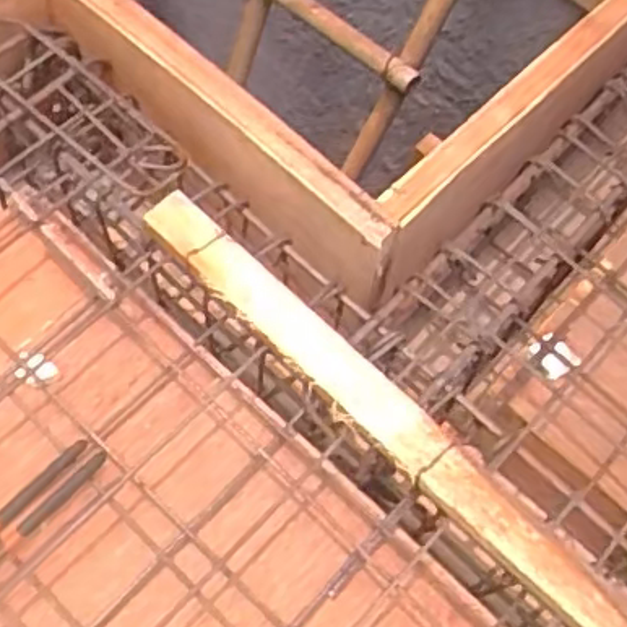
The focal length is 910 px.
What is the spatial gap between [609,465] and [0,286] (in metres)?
0.76

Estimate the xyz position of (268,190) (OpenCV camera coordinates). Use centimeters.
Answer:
(-5.6, -15.5, 114.9)

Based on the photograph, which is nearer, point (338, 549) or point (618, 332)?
point (338, 549)

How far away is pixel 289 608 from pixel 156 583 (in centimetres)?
14.5

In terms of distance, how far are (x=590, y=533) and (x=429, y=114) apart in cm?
171.9

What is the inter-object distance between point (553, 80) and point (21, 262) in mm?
734

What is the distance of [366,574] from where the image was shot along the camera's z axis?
3.308 feet

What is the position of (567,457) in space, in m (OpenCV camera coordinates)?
(0.306, 0.172, 1.095)

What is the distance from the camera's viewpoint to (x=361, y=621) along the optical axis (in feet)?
3.26

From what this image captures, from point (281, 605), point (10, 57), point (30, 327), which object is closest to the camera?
point (281, 605)

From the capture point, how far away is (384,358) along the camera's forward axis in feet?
3.68

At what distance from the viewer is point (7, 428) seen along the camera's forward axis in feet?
3.48

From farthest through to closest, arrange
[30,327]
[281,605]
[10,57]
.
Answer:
1. [10,57]
2. [30,327]
3. [281,605]

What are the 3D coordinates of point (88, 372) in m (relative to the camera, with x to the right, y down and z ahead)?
(-0.264, 0.069, 1.086)

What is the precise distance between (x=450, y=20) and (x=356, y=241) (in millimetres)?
1270

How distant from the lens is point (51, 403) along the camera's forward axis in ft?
3.50

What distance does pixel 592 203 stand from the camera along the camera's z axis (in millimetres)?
1334

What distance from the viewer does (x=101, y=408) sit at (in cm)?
107.2

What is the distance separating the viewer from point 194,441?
1.06 metres

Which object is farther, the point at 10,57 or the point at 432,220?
the point at 10,57

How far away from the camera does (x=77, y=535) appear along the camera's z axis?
1011 millimetres

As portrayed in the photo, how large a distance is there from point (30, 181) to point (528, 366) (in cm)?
69.6

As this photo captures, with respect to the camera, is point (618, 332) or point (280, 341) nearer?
point (280, 341)
